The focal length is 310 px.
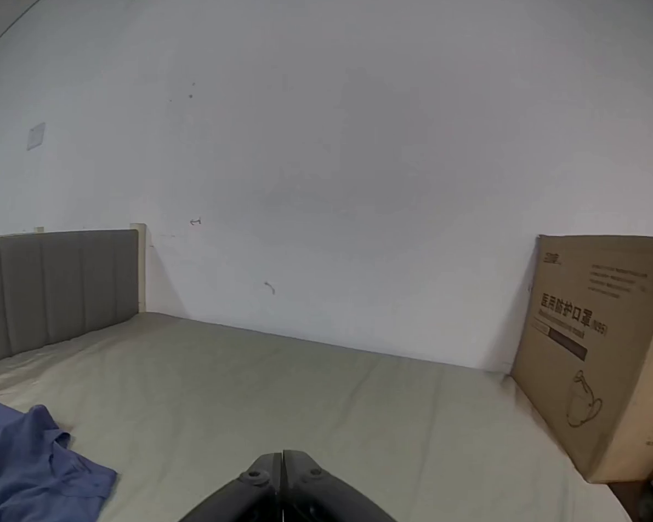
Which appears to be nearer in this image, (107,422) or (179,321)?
(107,422)

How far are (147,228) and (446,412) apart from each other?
4.320 feet

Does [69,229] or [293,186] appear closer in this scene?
[293,186]

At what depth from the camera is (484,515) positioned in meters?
0.33

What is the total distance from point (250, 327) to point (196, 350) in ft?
1.03

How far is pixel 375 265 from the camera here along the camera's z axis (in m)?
1.04

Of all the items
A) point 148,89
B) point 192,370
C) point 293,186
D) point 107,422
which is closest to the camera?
point 107,422

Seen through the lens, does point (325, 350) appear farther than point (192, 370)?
Yes

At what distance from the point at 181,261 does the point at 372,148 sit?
0.85m

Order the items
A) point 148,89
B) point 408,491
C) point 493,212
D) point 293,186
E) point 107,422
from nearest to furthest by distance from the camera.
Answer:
point 408,491 → point 107,422 → point 493,212 → point 293,186 → point 148,89

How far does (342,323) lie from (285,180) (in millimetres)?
542

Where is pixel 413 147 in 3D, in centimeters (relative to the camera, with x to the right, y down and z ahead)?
(29.1, -38.3, 99.2)

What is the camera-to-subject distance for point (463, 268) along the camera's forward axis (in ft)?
3.22

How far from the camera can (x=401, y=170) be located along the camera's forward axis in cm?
100.6

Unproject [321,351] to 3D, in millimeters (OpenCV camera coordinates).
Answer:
(-15, 294, 982)

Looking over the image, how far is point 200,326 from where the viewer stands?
1088mm

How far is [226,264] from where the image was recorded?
3.775 ft

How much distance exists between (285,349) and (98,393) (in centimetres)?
57.4

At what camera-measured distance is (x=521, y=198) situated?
92.5 centimetres

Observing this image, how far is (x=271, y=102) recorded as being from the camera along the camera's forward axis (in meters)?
1.08

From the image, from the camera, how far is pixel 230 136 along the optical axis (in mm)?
1119

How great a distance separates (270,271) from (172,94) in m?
0.92

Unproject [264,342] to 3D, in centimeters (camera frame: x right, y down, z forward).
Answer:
(-20.6, 27.0, 100.2)
